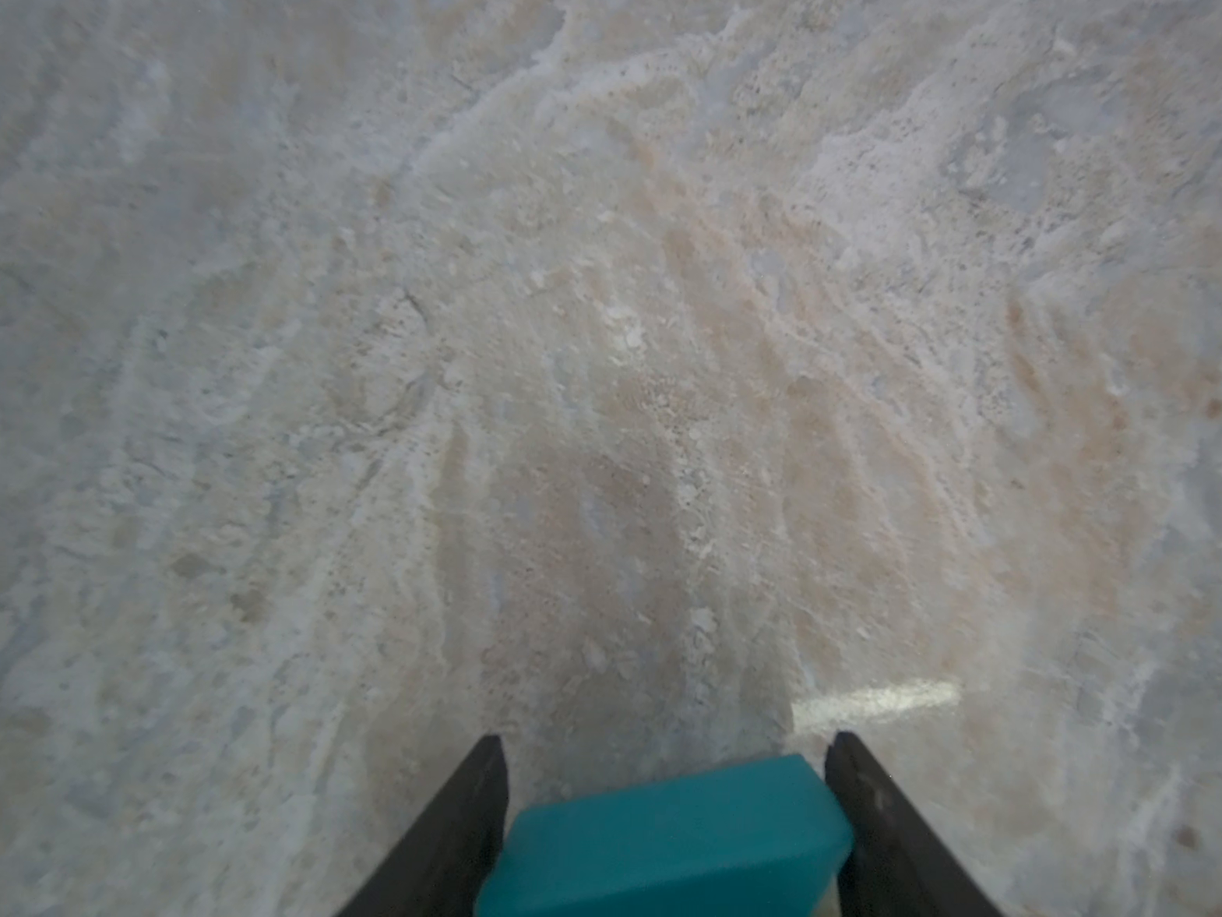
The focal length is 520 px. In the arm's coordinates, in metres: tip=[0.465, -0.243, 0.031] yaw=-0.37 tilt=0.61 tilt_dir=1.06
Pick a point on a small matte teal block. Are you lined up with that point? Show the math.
Small matte teal block: pixel (734, 841)
Going straight down, the gripper lands at: (668, 754)
Error right in the image ≈ 0.009 m
Error up in the image ≈ -0.006 m
Image right, in the arm's axes = (cos(yaw), sin(yaw)) = (cos(-0.37), sin(-0.37)) = (0.932, -0.362)
Image up, in the arm's axes = (-sin(yaw), cos(yaw)) = (0.362, 0.932)
Move = error right × image right + error up × image up = 0.009 × (0.932, -0.362) + (-0.006) × (0.362, 0.932) = (0.006, -0.009) m
Goal = tip + move = (0.465, -0.243) + (0.006, -0.009) = (0.471, -0.252) m
Length of the move = √(0.006² + (-0.009)²) = 0.011 m
Lined up (within 0.02 m)? 0.011 < 0.02, so yes
